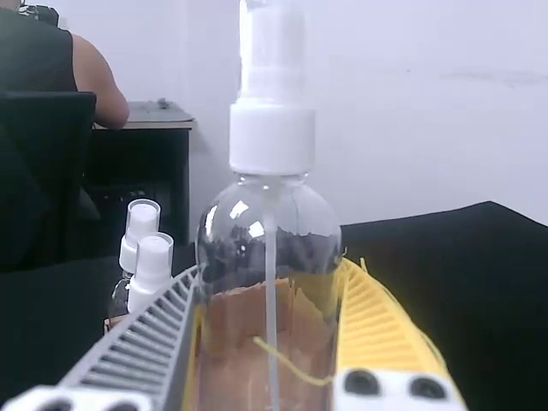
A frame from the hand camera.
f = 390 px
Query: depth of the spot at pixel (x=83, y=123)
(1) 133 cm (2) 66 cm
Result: 2
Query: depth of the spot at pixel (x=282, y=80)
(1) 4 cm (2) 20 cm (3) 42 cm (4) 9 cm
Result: 4
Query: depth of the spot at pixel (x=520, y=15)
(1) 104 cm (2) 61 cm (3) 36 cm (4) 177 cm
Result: 2
